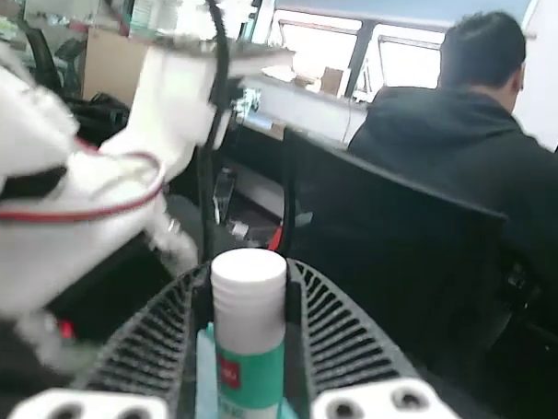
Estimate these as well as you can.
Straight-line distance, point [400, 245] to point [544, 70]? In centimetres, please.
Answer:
173.4 cm
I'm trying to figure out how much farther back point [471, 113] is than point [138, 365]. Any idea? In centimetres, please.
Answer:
62.4 cm
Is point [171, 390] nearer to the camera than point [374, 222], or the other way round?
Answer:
Point [171, 390]
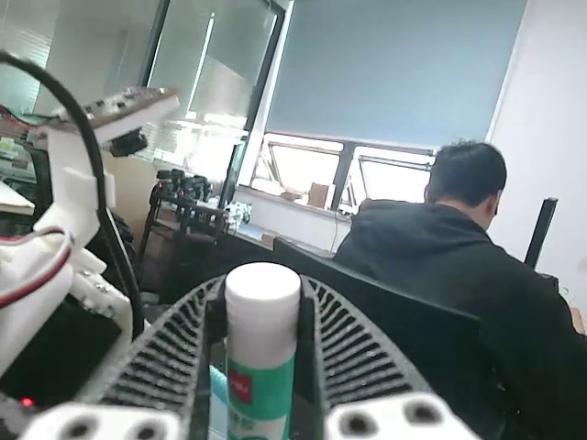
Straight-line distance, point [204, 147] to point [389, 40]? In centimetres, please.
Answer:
143.5 cm
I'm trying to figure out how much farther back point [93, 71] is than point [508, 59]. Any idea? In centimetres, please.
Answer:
34.4 cm
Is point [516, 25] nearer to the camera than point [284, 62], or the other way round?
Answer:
Point [516, 25]
